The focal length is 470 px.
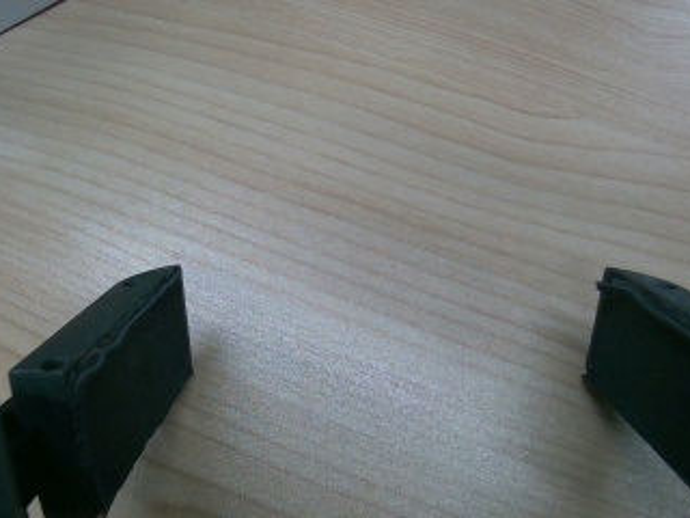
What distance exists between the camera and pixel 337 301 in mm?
107

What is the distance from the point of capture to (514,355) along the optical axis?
0.101m

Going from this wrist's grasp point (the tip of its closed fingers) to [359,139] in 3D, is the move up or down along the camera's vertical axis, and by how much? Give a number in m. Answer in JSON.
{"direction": "up", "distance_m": 0.042}

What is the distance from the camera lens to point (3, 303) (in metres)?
0.107

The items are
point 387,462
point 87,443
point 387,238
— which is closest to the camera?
point 87,443

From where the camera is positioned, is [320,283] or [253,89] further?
[253,89]

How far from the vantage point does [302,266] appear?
0.111 metres

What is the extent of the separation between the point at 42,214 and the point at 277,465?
8.6 cm

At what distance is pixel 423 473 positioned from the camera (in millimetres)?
90

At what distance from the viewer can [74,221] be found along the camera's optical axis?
0.384 ft

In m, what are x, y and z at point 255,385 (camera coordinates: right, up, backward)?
(-0.019, -0.027, -0.098)

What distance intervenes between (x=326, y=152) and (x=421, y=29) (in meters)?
0.059

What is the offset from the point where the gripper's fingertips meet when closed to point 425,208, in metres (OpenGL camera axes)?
(0.011, 0.021, -0.006)

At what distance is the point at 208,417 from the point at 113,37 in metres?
0.126

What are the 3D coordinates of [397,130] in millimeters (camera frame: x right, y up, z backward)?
(15, 36, -131)

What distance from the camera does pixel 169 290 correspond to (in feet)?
0.260

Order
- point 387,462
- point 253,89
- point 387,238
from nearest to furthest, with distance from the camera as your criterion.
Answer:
point 387,462, point 387,238, point 253,89

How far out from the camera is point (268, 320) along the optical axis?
10.5 cm

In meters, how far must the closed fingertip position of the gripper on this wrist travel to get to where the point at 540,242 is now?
0.041

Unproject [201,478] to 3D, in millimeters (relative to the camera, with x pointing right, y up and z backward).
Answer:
(-28, -42, -90)

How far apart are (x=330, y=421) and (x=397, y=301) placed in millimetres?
30

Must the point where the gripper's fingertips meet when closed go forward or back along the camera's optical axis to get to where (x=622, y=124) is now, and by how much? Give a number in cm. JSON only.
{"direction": "forward", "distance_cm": 1.9}

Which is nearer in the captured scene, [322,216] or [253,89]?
[322,216]

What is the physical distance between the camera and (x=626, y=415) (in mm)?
80

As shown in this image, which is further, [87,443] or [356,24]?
[356,24]

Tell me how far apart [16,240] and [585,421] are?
0.450ft

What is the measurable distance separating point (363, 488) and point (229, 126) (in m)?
0.098
